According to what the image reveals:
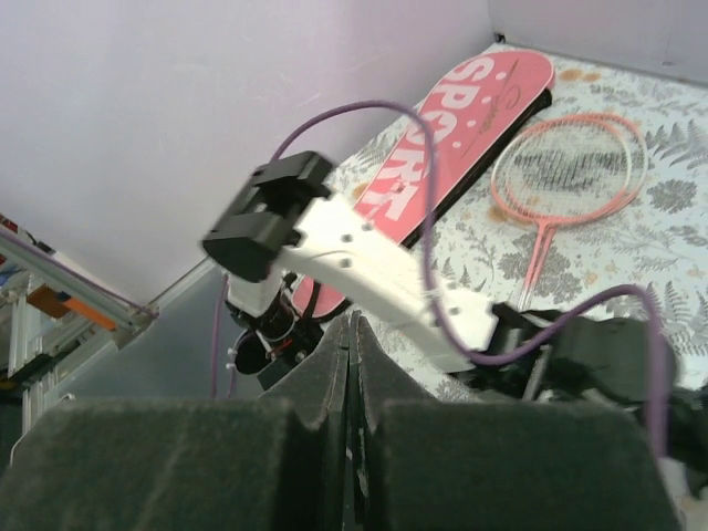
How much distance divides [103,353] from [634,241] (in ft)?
3.192

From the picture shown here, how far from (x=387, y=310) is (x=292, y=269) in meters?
0.082

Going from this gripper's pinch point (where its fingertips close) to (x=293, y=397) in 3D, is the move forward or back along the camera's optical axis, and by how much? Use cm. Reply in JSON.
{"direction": "back", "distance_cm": 6.9}

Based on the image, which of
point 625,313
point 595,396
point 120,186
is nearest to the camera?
point 595,396

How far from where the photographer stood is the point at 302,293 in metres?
0.743

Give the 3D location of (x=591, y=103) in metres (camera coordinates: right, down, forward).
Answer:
(0.414, -0.292, 0.753)

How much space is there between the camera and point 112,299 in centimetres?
84.0

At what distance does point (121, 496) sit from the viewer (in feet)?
0.098

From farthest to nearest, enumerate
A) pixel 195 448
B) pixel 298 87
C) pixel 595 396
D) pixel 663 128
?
1. pixel 298 87
2. pixel 663 128
3. pixel 595 396
4. pixel 195 448

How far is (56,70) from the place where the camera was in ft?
2.080

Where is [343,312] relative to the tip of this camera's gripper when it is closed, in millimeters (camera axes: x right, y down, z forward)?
(-16, 49, 553)

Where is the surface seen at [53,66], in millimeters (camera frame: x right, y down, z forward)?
(-441, -299, 630)

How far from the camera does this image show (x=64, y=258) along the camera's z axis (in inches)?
30.81

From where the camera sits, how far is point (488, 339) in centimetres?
34.5

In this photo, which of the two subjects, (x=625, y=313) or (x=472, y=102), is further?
(x=472, y=102)

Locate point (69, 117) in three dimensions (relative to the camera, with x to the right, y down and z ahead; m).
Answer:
(-0.447, -0.239, 0.673)

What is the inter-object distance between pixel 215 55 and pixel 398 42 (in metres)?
0.385

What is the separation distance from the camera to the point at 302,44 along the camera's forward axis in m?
0.802

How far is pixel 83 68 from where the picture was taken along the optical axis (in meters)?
0.649

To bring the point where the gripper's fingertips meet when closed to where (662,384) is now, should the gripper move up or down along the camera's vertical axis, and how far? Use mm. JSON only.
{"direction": "down", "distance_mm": 50}

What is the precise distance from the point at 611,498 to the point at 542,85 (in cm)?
89.4

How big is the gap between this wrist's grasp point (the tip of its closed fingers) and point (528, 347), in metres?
0.228

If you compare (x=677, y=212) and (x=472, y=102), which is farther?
(x=472, y=102)

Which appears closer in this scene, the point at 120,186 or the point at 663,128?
the point at 663,128

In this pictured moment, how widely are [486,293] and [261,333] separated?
350mm

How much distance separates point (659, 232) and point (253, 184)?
0.527m

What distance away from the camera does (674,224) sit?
0.567m
